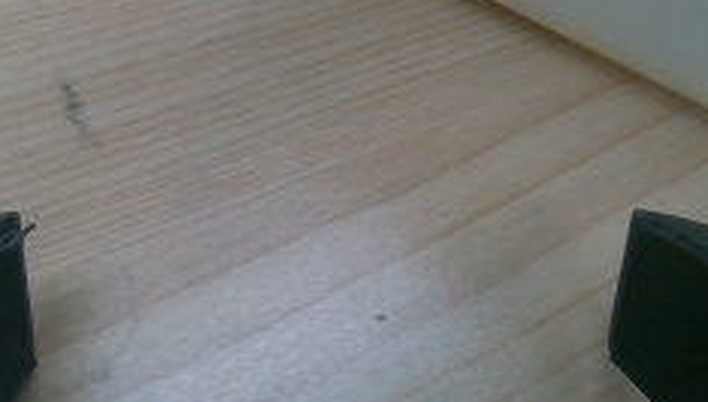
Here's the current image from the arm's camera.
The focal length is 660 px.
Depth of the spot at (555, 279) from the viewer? 117 millimetres
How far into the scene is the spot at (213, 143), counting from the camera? 117 millimetres
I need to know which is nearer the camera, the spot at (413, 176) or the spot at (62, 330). the spot at (62, 330)
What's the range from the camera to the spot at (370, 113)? 126 millimetres
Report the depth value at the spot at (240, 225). 111 millimetres
